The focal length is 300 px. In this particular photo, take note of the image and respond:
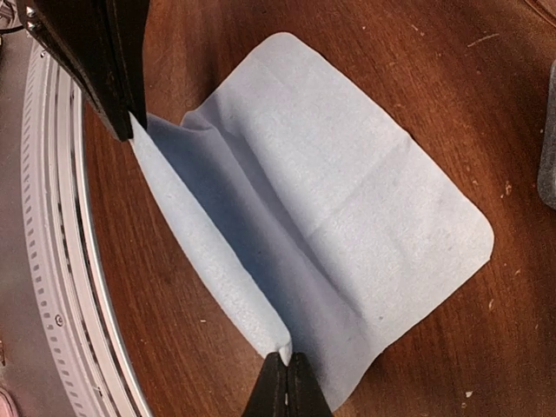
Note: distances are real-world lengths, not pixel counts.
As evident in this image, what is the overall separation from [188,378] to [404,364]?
11.3 centimetres

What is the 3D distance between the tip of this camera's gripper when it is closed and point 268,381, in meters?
0.022

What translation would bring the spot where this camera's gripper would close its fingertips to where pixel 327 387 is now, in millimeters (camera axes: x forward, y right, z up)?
(8, 16, -16)

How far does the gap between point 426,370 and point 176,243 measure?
12.9cm

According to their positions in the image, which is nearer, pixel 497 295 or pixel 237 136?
pixel 497 295

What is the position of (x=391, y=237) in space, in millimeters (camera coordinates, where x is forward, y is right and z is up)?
(105, 41, -12)

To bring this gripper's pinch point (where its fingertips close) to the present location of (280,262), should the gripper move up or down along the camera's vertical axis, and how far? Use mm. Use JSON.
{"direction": "up", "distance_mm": 33}

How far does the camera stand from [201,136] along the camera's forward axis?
4.96 inches

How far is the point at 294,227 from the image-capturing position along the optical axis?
118 mm

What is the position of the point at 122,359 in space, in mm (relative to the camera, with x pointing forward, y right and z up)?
(159, -107, -102)

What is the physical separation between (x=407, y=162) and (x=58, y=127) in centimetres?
26.3

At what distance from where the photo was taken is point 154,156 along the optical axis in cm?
10.0

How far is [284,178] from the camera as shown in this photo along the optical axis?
0.121 meters

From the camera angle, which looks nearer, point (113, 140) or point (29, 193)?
point (113, 140)

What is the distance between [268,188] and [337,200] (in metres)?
0.029

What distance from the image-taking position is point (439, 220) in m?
0.099

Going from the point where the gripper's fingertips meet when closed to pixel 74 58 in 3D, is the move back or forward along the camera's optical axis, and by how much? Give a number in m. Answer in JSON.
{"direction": "back", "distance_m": 0.025}

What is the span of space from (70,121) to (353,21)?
21.8cm

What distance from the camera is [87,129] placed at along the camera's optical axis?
0.179 meters

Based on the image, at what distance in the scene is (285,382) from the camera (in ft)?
0.244

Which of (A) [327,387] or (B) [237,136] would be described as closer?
(A) [327,387]

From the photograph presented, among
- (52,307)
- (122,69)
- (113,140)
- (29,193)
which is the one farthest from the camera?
(29,193)

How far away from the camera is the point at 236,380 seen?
12.7cm

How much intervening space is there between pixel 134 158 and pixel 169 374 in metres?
0.128

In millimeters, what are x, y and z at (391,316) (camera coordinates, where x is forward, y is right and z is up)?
(103, 42, -42)

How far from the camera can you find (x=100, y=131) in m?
0.172

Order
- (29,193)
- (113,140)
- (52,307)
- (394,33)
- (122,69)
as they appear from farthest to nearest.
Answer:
1. (29,193)
2. (52,307)
3. (113,140)
4. (394,33)
5. (122,69)
